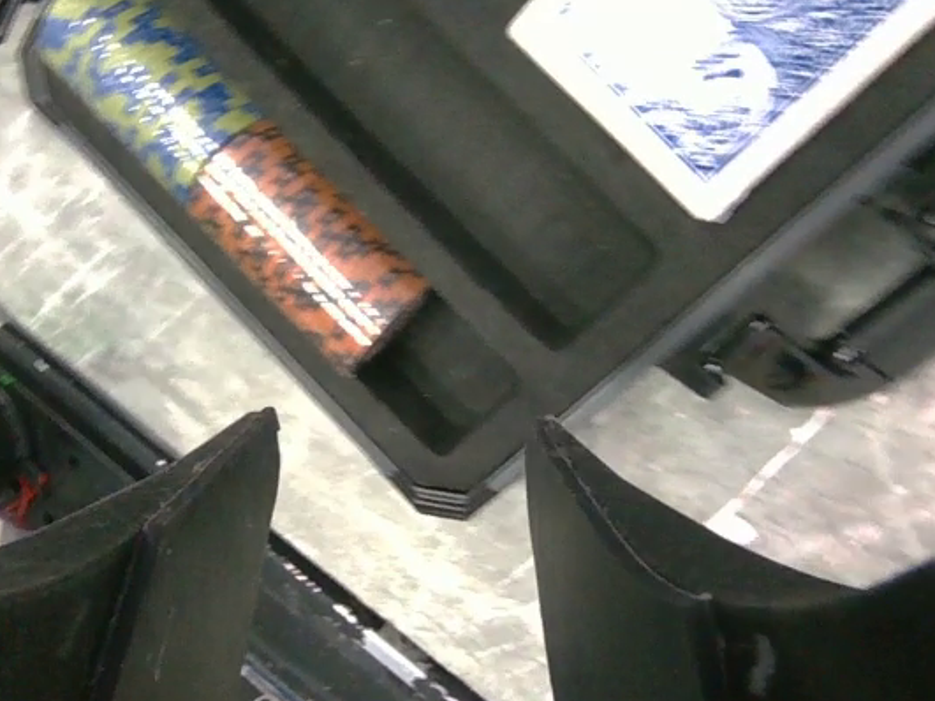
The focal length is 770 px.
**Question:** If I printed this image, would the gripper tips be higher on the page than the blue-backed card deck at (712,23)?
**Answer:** no

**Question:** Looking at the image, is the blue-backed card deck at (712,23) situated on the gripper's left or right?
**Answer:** right

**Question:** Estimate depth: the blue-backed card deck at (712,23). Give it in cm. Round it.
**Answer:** 17 cm

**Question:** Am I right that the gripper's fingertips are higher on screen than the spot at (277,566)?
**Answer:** yes

